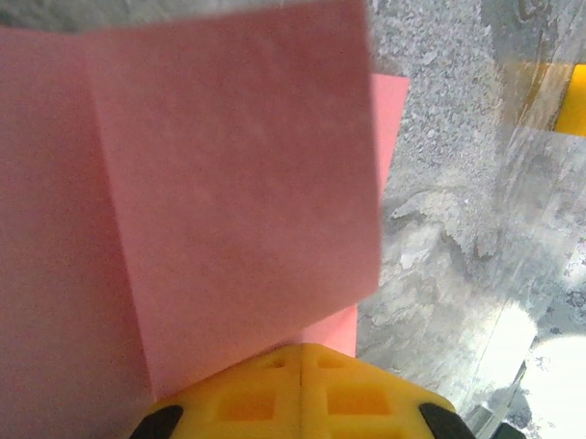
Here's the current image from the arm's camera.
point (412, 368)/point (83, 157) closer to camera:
point (83, 157)
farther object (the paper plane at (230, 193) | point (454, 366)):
point (454, 366)
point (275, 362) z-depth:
0.080 m
